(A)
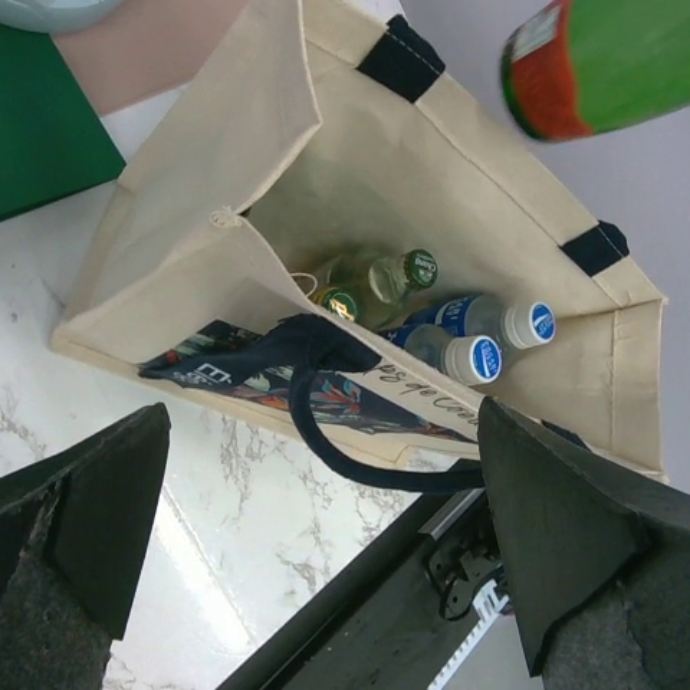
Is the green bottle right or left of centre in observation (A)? Right
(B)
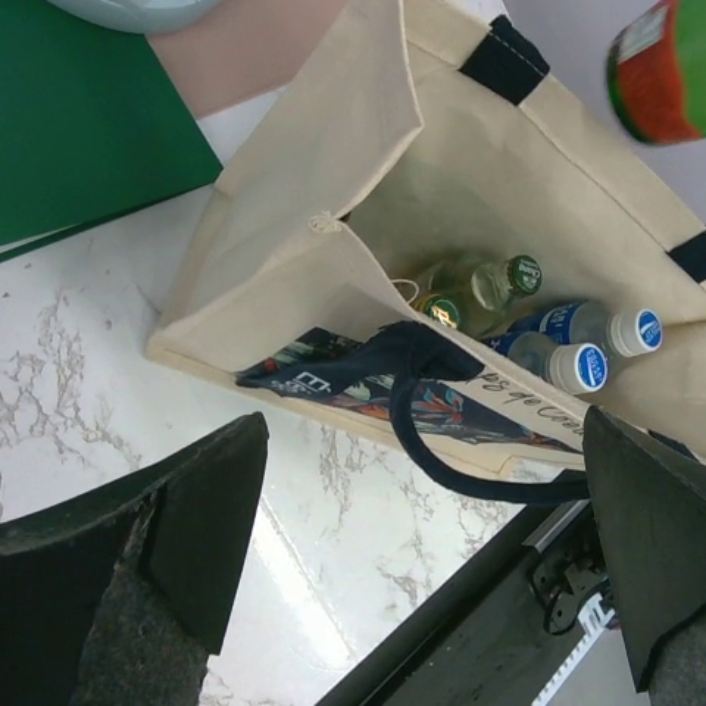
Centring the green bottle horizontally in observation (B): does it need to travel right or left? Left
